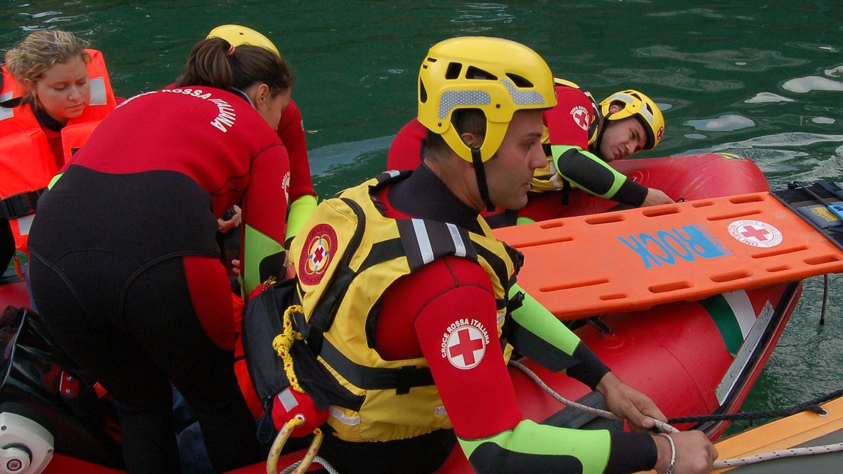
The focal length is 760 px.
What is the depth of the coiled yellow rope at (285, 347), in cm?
188.3
